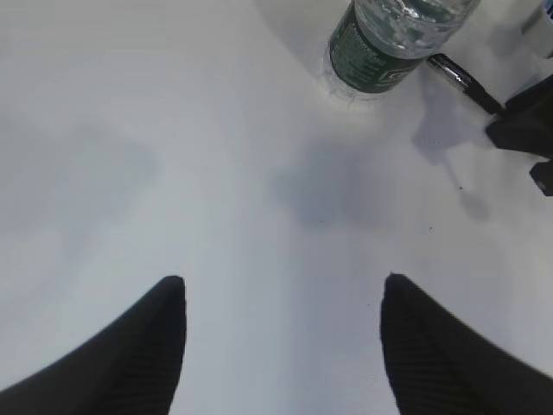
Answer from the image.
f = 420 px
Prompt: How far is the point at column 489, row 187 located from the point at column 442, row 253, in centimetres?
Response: 6.6 centimetres.

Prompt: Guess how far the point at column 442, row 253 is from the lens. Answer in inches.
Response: 12.6 inches.

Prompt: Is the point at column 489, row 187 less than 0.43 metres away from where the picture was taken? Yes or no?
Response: Yes.

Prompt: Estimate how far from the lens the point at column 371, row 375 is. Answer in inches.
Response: 11.8 inches.

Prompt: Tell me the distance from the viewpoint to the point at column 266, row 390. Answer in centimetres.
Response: 28.9 centimetres.

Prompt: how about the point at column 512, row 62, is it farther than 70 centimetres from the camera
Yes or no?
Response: No.

